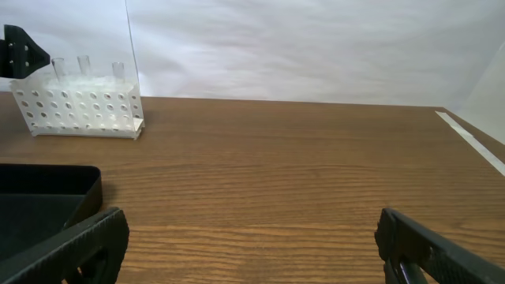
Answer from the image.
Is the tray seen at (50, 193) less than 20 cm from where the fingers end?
No
